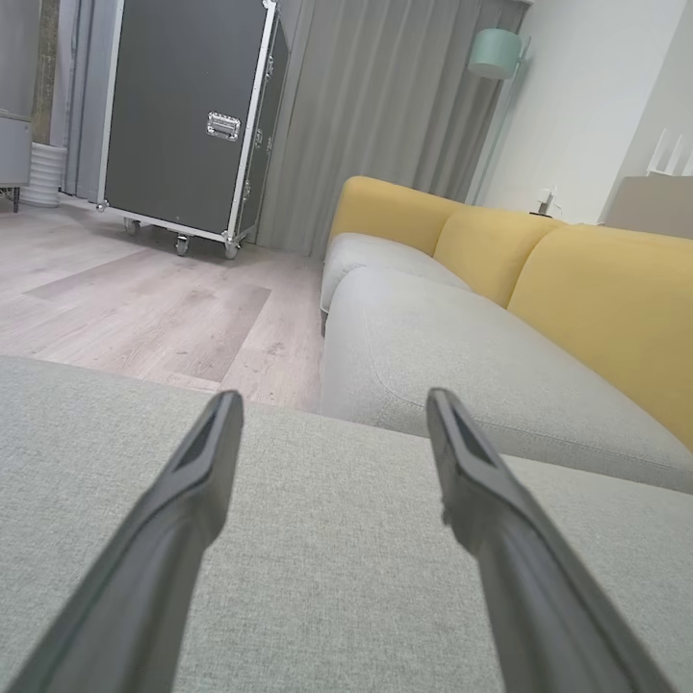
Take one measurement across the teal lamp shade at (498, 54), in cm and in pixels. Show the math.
True size ≈ 29.9 cm
Edges: (471, 48), (520, 59)
Apparent size = √((520 − 471)² + (59 − 48)²) = 50 px
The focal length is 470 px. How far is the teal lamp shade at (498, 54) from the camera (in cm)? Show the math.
Distance = focal length × true size ÷ apparent size = 470 × 29.9 ÷ 50 = 281.1 cm
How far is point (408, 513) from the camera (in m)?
0.319
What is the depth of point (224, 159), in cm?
238.4
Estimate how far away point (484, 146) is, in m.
3.399
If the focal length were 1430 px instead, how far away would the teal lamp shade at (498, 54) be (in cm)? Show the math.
Distance = focal length × true size ÷ apparent size = 1430 × 29.9 ÷ 50 = 855.1 cm
